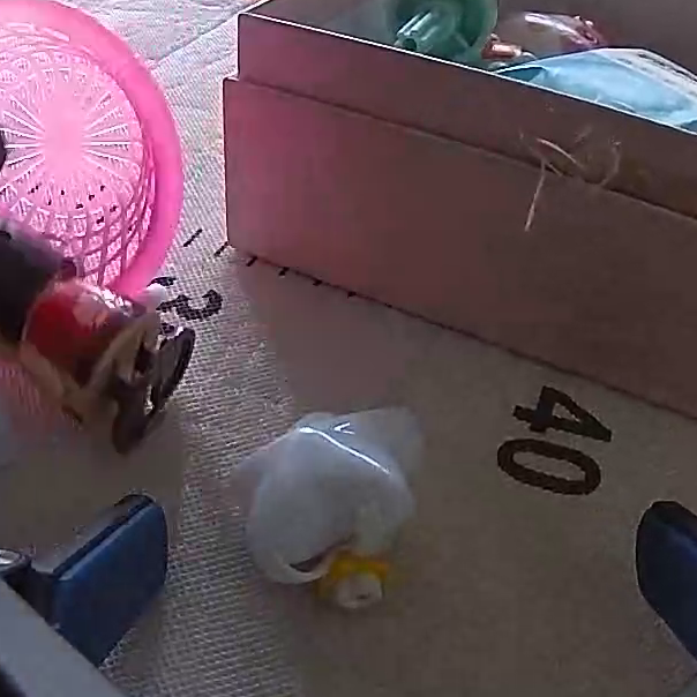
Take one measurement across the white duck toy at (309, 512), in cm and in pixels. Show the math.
Real size ≈ 3.1 cm
Edges: (244, 518), (414, 505)
Size in pixels = √((414 − 244)² + (518 − 505)²) = 170 px
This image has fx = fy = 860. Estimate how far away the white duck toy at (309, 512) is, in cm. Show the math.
Distance = focal length × real size / size in pixels = 860 × 3.1 / 170 = 15.7 cm
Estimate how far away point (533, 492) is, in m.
0.179
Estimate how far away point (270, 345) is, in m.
0.209
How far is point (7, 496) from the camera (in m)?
0.164
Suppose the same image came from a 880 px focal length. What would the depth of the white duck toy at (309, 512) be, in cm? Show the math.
Distance = focal length × real size / size in pixels = 880 × 3.1 / 170 = 16.0 cm
